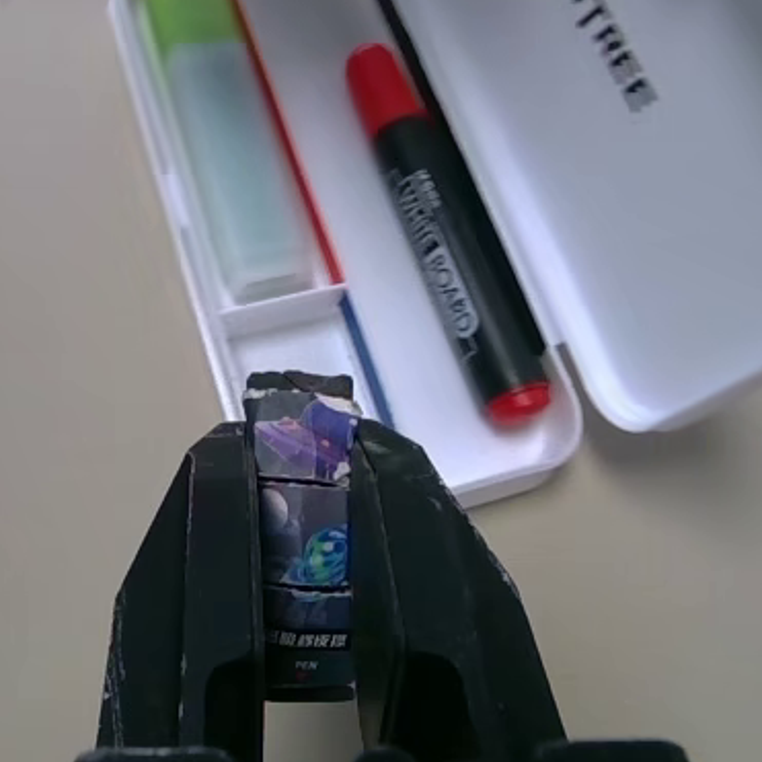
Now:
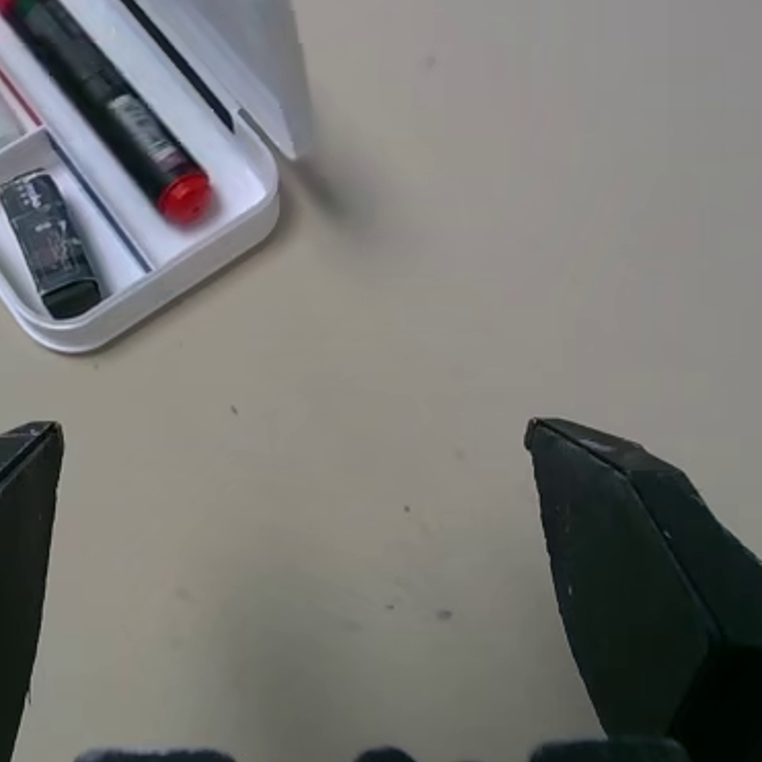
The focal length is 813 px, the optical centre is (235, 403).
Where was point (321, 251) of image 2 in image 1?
[601, 531]
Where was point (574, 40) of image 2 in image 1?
out of view
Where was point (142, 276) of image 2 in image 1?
hidden
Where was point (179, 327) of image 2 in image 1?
hidden
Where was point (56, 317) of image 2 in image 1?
hidden
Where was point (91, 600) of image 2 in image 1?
out of view
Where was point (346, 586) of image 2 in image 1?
out of view
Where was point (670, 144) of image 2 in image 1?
out of view
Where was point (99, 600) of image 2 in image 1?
out of view
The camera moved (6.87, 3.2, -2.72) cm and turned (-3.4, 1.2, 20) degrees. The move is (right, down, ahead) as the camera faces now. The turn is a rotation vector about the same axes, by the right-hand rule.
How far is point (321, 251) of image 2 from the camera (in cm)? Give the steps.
Same point in image 1: (601, 531)
Lens distortion: small
Corrected for the turn = (601, 531) rotated by (3.4, -1.2, -20) degrees = (593, 354)
Shift in x = 593 − 321 = 272 px
Pixels from centre = 593 − 235 = 358 px
Depth = (focal length × move right − pixels from centre × move ahead) / shift = (813 × 6.87 − 358 × (-2.72)) / 272 = (5585.31 − (-973.76)) / 272 = 6559.07 / 272 = 24.1 cm
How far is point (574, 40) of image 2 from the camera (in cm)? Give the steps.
Same point in image 1: out of view, so can't triangulate
Estimated depth ≈ 25.7 cm
